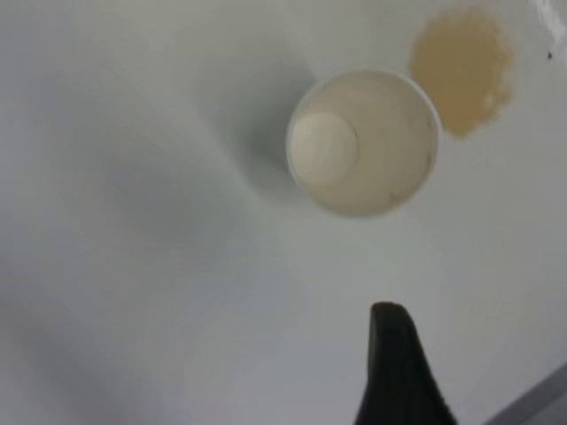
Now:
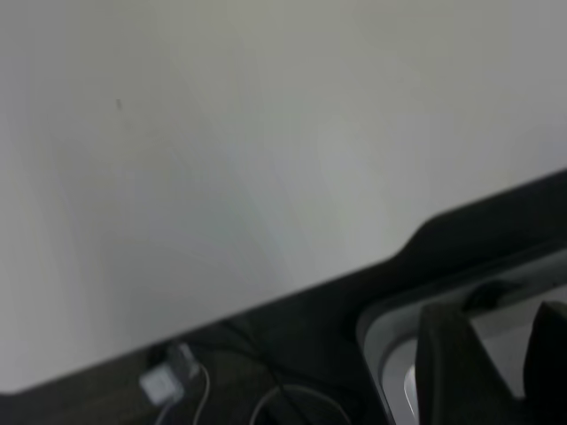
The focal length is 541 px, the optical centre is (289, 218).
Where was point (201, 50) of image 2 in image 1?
[163, 367]
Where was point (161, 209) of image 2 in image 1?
out of view
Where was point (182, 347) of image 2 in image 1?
out of view
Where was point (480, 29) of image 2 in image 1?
[462, 253]
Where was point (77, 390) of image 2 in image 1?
out of view
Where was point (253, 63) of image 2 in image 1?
[228, 363]
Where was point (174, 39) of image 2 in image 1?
[127, 366]
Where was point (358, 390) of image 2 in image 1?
out of view
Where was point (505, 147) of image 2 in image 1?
[518, 368]
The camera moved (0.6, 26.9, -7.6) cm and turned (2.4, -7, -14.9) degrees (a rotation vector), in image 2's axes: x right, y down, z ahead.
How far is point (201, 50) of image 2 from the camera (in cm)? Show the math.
Match in image 1: (163, 367)
Lens distortion: small
With the camera's turn undone = (163, 367) rotated by (-2.4, 7, 14.9) degrees = (193, 359)
Disparity in y = 359 - 50 = 309 px
Pixels from centre = 359 - 218 = 141 px
Depth = (focal length * move down - pixels from centre * move ahead) / disparity = (541 * 26.9 - 141 * (-7.6)) / 309 = (14552.9 - (-1071.6)) / 309 = 15624.5 / 309 = 50.6 cm
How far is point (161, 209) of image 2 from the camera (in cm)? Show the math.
Match in image 1: out of view, so can't triangulate
Depth by eye: about 50.8 cm
